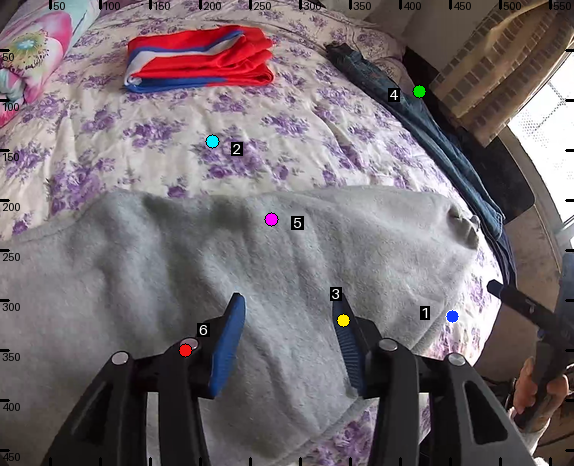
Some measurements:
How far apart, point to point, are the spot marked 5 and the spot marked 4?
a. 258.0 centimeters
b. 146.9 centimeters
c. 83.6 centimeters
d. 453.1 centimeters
c. 83.6 centimeters
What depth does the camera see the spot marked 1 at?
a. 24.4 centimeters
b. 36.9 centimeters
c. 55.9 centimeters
a. 24.4 centimeters
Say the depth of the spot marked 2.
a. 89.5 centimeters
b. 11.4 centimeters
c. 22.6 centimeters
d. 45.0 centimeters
c. 22.6 centimeters
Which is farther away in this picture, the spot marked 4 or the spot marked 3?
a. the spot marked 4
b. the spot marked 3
a. the spot marked 4
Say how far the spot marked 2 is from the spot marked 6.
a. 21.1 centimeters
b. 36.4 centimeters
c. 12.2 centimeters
a. 21.1 centimeters
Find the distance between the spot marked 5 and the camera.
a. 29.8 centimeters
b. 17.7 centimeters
b. 17.7 centimeters
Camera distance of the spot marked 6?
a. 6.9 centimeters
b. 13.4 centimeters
a. 6.9 centimeters
